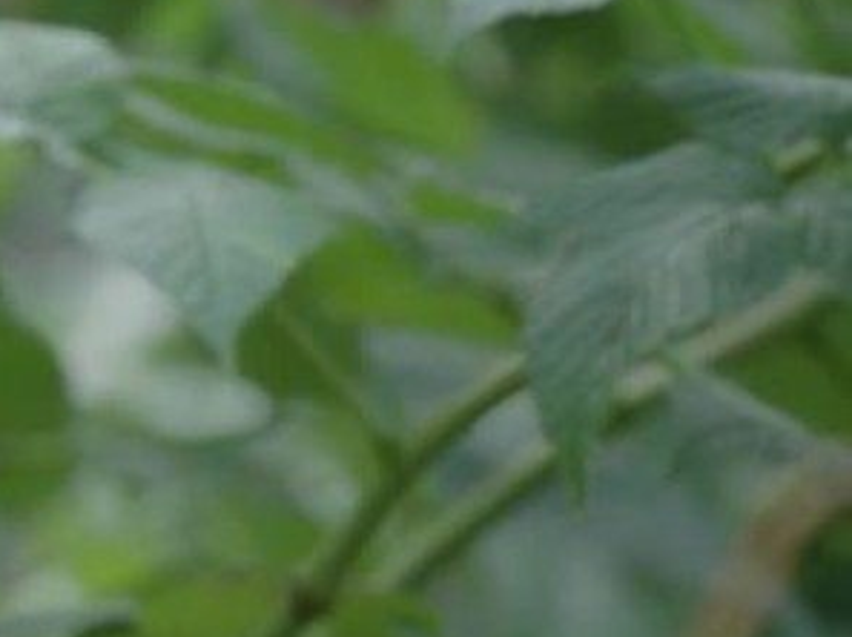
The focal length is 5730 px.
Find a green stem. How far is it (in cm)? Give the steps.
Location: (543, 457)
Opposite edges: (371, 583), (807, 285)
Size in the image = sqrt((807 - 371)**2 + (583 - 285)**2) = 528 px
Physical size ~ 7.6 cm
Distance = focal length * physical size / size in the image = 5730 * 7.6 / 528 = 82.5 cm
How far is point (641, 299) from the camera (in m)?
0.679
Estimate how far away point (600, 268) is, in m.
0.683
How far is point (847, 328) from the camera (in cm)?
81.4
